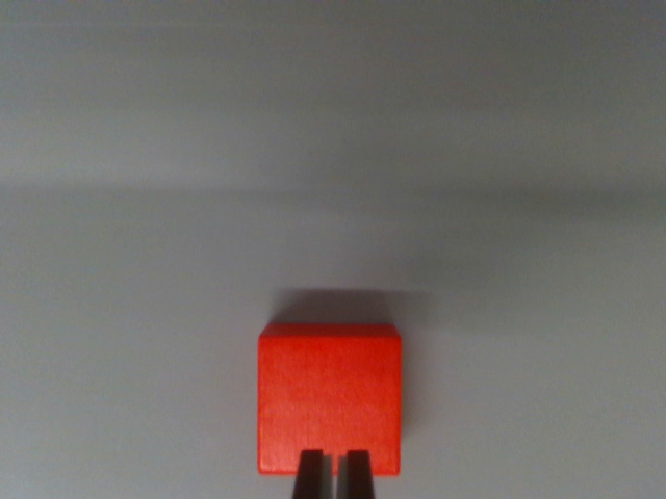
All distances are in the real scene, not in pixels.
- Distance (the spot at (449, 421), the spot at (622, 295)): 0.071 m
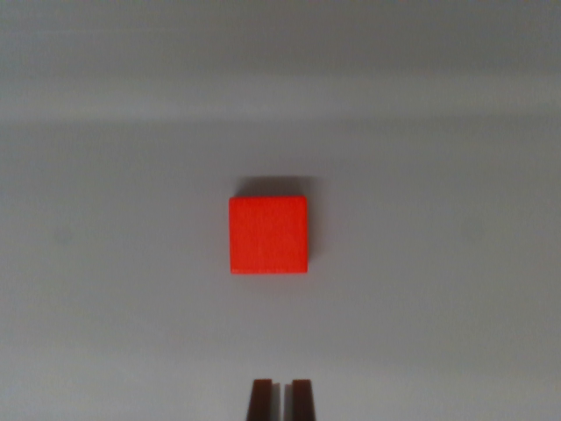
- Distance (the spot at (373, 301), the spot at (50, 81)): 0.235 m
